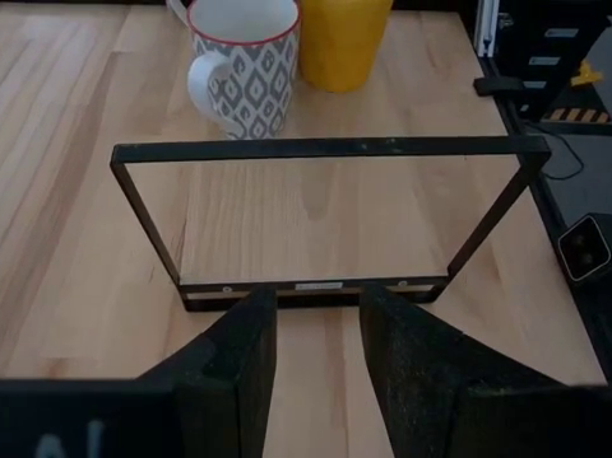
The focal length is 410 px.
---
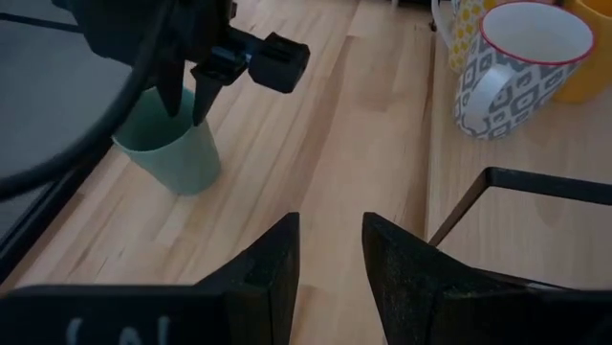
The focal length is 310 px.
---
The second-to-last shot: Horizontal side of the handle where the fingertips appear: right
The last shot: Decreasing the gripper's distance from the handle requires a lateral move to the right.
